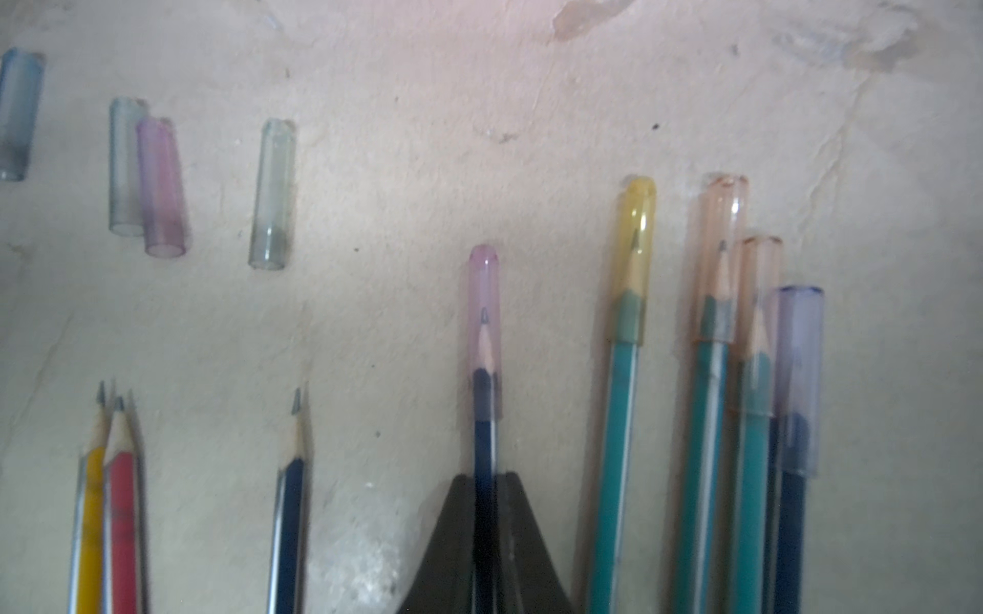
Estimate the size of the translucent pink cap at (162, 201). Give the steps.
Physical size ~ 5.2 cm
Edge pixels: (155, 118), (167, 257)
Apparent size = sqrt((167 - 155)**2 + (257 - 118)**2) = 140 px
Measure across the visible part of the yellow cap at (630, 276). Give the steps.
Physical size ~ 5.1 cm
Edge pixels: (624, 341), (640, 177)
Apparent size = sqrt((640 - 624)**2 + (341 - 177)**2) = 165 px
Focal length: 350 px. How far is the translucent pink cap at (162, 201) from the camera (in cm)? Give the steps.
Distance from the camera = focal length * physical size / apparent size = 350 * 5.2 / 140 = 13.0 cm
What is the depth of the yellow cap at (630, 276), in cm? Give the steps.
Distance from the camera = focal length * physical size / apparent size = 350 * 5.1 / 165 = 10.8 cm
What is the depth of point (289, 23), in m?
0.133
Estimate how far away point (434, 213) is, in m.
0.116
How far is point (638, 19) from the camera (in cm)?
12.5
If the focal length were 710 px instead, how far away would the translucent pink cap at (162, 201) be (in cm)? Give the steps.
Distance from the camera = focal length * physical size / apparent size = 710 * 5.2 / 140 = 26.4 cm
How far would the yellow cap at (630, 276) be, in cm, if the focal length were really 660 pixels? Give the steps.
Distance from the camera = focal length * physical size / apparent size = 660 * 5.1 / 165 = 20.4 cm
